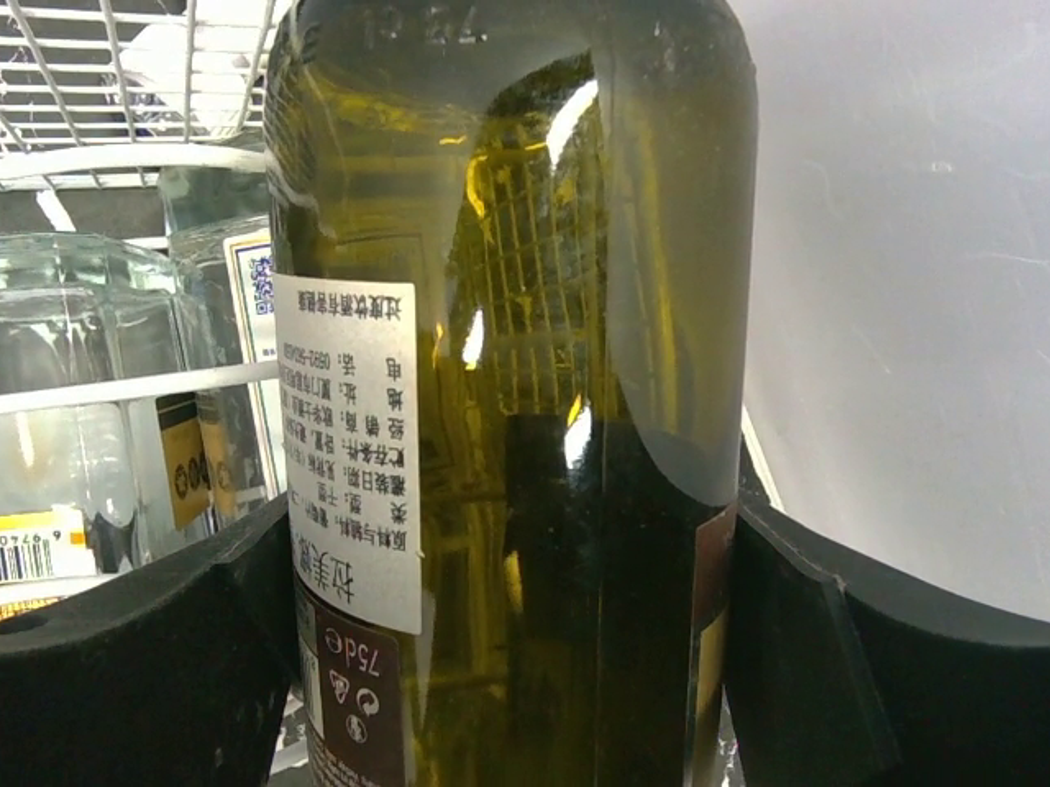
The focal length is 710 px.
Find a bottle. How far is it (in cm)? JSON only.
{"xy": [511, 140], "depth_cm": 7.5}
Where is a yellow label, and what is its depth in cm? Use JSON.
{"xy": [182, 476], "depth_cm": 18.2}
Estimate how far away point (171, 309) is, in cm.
17.4
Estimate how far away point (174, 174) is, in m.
0.182
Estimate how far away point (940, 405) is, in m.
0.290
